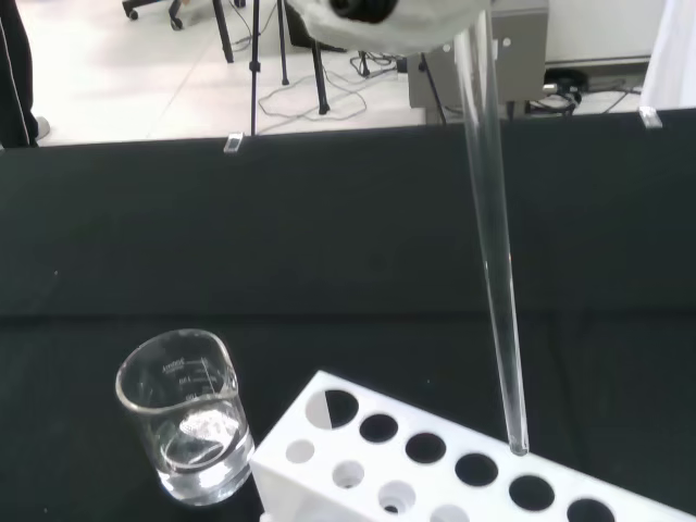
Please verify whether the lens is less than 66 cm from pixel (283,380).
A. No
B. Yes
B

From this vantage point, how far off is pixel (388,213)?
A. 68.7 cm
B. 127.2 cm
A

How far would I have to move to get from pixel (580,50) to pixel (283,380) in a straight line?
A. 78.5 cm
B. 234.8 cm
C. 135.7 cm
B

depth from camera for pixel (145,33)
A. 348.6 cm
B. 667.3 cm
A

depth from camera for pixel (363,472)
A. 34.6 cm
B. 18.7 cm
A

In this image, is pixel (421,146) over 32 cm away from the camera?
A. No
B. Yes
B

